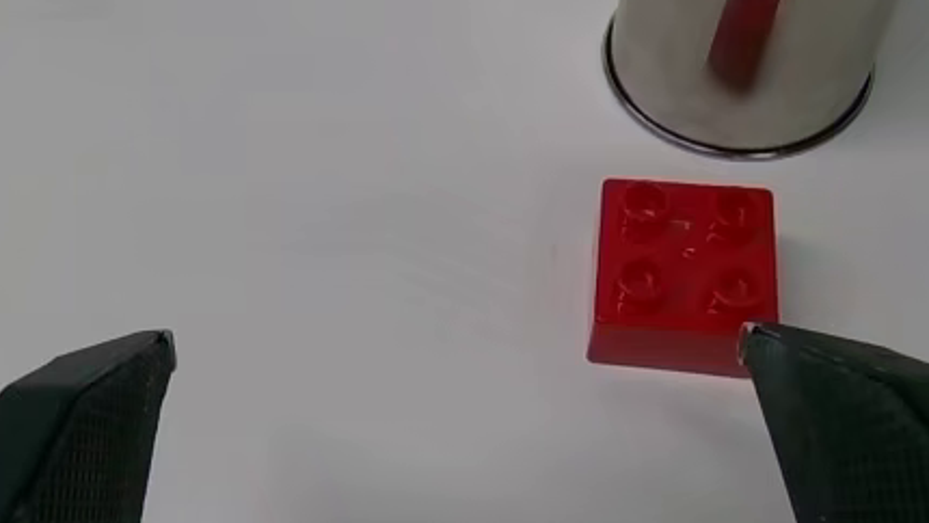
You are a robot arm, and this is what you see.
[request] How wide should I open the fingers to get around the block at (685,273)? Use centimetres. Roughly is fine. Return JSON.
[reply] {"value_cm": 3}
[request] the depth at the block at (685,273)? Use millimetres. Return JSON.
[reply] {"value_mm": 156}
